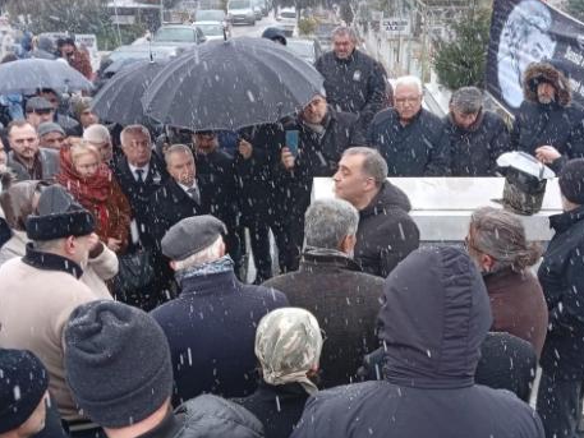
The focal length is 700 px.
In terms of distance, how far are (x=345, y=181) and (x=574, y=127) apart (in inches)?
101

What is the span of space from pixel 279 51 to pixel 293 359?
3.37 meters

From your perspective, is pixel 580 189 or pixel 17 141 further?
pixel 17 141

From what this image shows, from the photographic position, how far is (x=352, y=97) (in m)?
7.13

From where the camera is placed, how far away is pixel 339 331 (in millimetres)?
3029

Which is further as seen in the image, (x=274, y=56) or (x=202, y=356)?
(x=274, y=56)

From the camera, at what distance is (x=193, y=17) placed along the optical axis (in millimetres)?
35271

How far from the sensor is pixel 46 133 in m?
6.12

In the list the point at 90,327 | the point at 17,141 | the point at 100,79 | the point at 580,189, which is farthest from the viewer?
the point at 100,79

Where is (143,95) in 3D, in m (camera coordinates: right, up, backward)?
(-1.08, 0.90, -5.20)

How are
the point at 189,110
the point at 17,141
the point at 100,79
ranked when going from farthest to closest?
the point at 100,79
the point at 17,141
the point at 189,110

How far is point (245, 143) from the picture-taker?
5555 mm

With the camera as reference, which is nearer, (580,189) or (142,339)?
(142,339)

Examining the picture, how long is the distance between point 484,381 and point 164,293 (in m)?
3.30

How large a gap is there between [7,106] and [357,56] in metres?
3.98

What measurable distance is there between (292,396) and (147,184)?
10.4ft

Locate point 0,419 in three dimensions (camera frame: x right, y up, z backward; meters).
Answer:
(-0.86, -0.59, -2.10)

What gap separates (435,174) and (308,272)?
9.11ft

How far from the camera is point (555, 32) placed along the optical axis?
8.33 metres

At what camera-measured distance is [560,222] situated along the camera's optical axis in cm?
349

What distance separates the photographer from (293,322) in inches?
92.4

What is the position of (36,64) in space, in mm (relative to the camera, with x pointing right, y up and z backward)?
(-2592, 1569, -7299)

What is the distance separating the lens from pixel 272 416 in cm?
234
